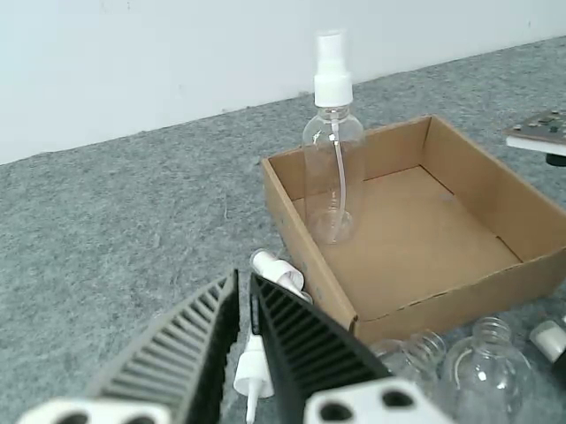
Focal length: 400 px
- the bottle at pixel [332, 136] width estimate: 5 centimeters.
